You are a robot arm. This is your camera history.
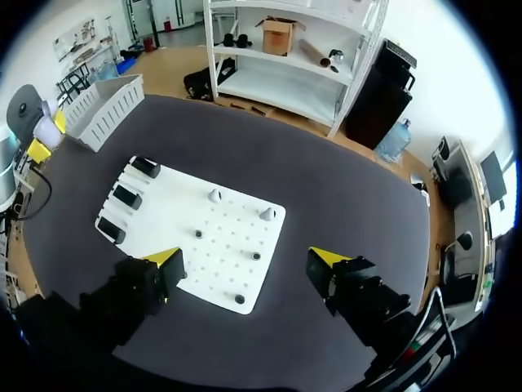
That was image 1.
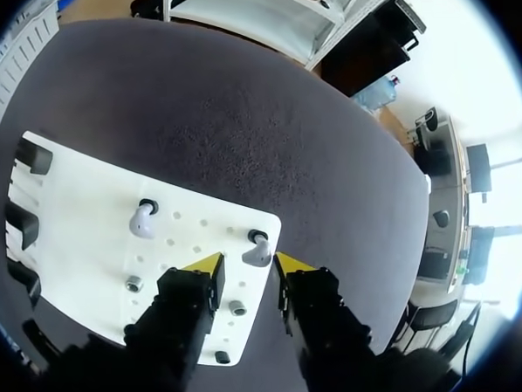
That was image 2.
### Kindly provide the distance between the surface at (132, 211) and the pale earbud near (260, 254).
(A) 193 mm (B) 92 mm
(B) 92 mm

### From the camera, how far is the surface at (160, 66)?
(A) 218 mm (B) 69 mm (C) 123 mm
(C) 123 mm

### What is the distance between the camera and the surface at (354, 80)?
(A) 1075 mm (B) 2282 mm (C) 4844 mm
(A) 1075 mm

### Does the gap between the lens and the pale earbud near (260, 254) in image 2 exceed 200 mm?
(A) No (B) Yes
(A) No

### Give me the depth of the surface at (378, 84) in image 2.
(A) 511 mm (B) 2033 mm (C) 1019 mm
(C) 1019 mm

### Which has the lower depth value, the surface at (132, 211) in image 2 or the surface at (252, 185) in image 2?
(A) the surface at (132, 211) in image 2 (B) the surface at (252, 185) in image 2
(A) the surface at (132, 211) in image 2

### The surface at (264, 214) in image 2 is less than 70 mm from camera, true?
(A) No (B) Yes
(A) No

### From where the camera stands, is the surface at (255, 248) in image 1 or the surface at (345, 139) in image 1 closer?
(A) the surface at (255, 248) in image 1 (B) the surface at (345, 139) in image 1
(A) the surface at (255, 248) in image 1

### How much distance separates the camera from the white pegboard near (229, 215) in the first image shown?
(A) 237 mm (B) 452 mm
(A) 237 mm

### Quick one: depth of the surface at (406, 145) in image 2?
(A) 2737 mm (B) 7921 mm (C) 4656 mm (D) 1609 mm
(D) 1609 mm

